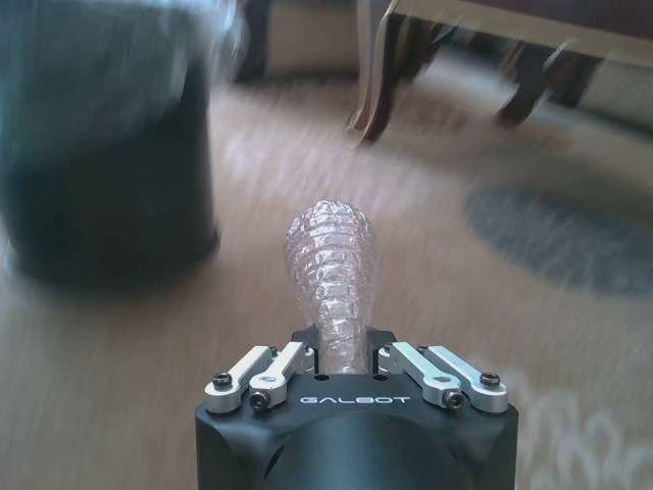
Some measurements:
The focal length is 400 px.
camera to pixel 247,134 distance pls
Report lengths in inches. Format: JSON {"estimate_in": 39.6}
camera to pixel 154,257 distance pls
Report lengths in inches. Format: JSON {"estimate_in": 15.8}
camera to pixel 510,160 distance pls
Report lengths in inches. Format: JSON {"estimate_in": 44.5}
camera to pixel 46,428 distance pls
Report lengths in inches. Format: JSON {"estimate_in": 13.9}
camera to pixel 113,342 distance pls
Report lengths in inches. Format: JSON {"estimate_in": 17.3}
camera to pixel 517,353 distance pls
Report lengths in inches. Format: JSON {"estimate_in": 20.0}
